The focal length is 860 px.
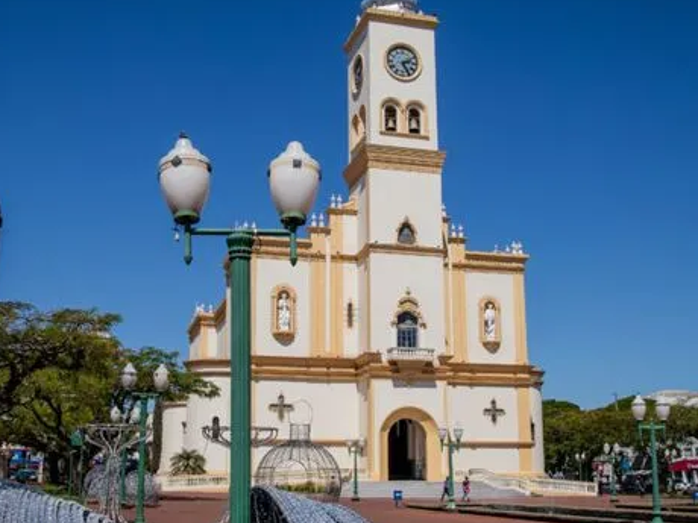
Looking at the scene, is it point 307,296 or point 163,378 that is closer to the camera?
point 163,378

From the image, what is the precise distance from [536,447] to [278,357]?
43.0 feet

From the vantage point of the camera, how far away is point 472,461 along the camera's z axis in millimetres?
39012

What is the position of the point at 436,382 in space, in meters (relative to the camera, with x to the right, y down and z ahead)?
(3.87, 5.43, 38.34)

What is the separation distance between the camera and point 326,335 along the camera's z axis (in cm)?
3956

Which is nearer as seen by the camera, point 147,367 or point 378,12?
point 147,367

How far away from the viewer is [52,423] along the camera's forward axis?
117 feet

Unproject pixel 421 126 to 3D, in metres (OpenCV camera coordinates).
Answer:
(3.36, -6.33, 41.12)

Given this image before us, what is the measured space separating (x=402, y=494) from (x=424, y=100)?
18.3 m

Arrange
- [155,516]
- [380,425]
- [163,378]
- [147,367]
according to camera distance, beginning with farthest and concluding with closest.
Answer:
[380,425] > [147,367] > [155,516] > [163,378]

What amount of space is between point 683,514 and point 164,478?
2290 cm

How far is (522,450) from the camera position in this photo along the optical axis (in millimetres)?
39852

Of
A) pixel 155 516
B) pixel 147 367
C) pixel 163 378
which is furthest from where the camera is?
pixel 147 367

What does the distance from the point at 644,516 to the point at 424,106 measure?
24.6 m

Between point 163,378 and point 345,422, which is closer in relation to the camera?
point 163,378

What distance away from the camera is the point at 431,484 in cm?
3609

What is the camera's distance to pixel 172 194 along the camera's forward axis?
5.72 m

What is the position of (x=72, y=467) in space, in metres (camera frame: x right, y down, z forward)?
(-10.75, 8.00, 32.42)

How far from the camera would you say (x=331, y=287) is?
40.1 metres

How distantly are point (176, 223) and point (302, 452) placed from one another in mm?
28823

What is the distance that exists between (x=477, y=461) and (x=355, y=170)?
14.7 m

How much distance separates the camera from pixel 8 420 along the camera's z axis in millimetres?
36843

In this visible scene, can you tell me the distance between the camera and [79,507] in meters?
4.17
